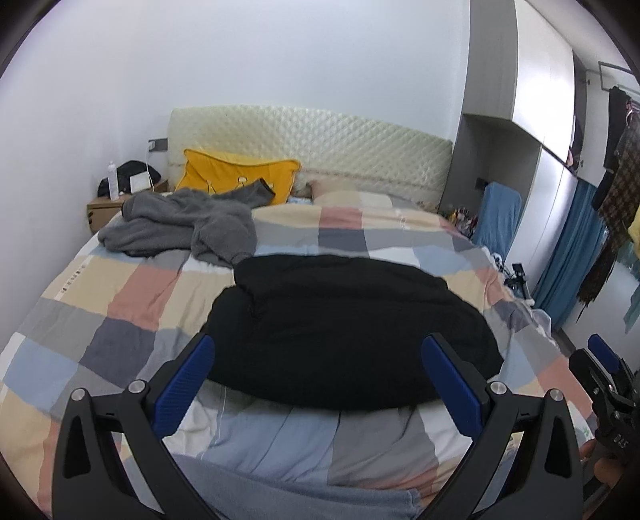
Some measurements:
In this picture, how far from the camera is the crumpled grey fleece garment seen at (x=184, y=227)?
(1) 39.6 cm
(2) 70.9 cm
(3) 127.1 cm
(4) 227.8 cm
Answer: (2)
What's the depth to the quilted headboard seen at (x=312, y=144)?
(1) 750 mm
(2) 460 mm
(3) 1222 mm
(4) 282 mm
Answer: (3)
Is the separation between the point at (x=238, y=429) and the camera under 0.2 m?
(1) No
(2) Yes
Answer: (1)
